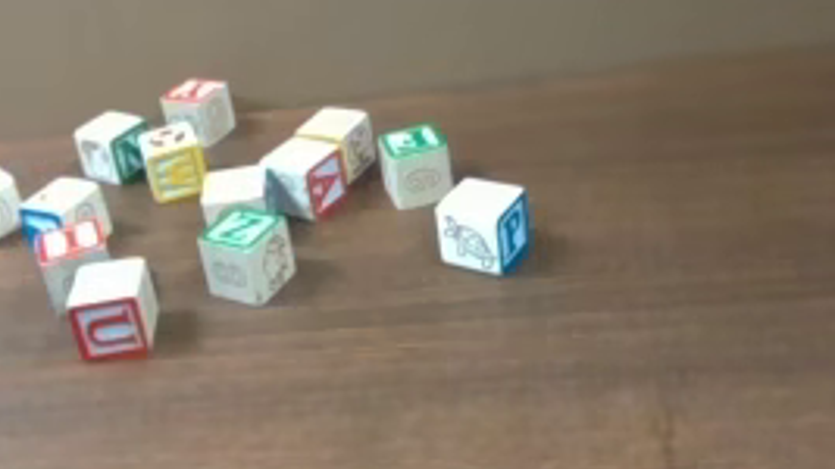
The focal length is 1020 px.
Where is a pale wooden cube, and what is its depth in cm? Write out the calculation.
Pixel: (248, 242)
Edge pixels: (238, 210), (257, 305)
Size in the image = √((257 − 238)² + (305 − 210)²) = 97 px
Actual size ≈ 4.3 cm
Depth = focal length × actual size ÷ size in the image = 1020 × 4.3 ÷ 97 = 45.2 cm
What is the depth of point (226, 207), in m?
0.486
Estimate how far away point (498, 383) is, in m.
0.386
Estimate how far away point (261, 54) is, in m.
0.641
